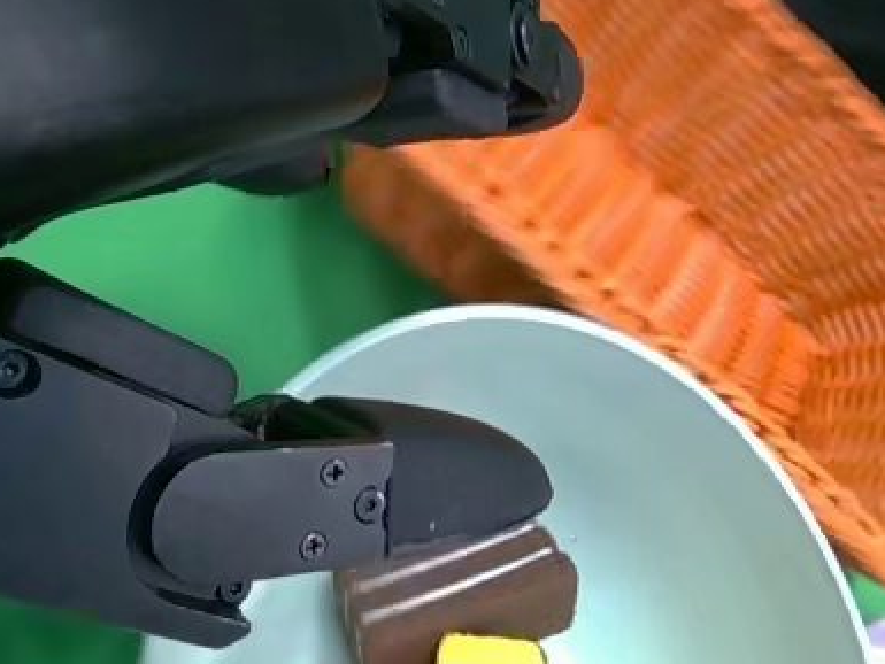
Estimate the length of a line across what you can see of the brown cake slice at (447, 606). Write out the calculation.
True size ≈ 6.9 cm
Endpoints: (347, 642), (570, 563)
Size in the image = sqrt((570 - 347)^2 + (642 - 563)^2) = 237 px
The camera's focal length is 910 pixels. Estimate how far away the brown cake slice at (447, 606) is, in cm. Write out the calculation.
Distance = focal length * true size / size in the image = 910 * 6.9 / 237 = 26.5 cm
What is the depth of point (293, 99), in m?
0.088
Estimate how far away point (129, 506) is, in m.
0.110
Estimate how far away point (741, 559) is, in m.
0.276
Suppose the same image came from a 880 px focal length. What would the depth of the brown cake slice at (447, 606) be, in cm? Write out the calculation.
Distance = focal length * true size / size in the image = 880 * 6.9 / 237 = 25.6 cm
